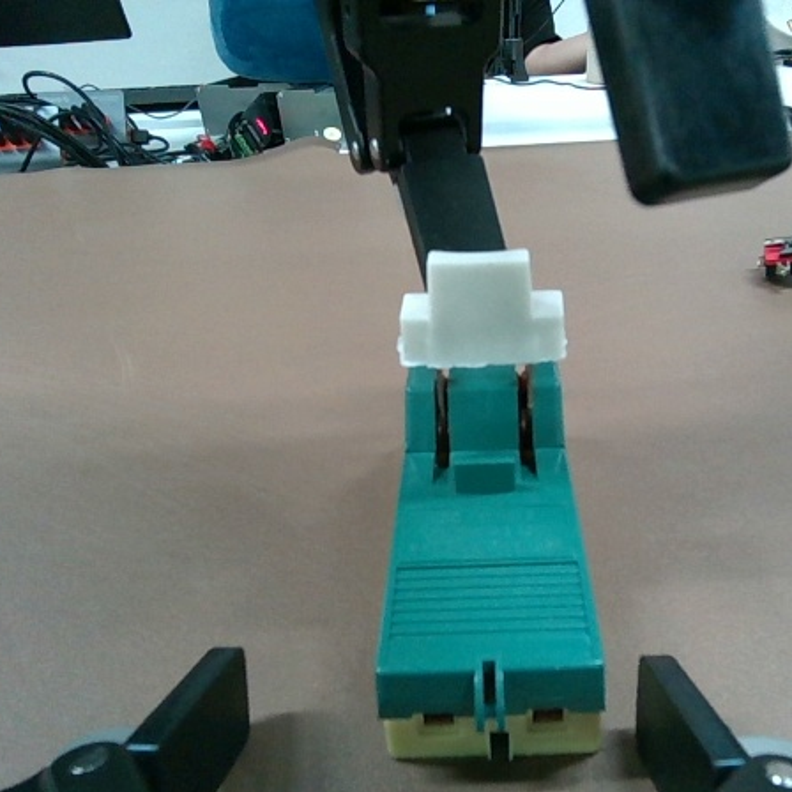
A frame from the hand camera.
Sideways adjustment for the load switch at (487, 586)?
right by 1.0cm
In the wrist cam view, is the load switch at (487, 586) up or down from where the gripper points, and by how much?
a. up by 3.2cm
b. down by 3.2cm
a. up by 3.2cm
